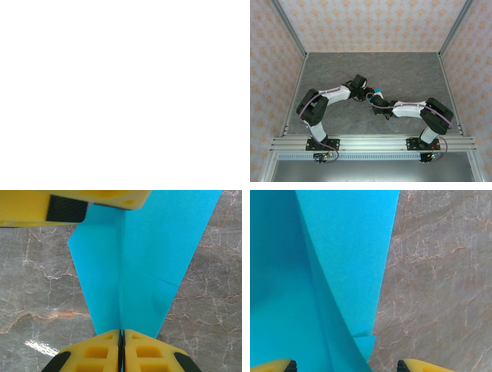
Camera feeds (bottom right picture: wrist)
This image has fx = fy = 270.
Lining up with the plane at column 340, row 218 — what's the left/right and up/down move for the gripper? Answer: Left: 0.1 inches, up: 1.5 inches
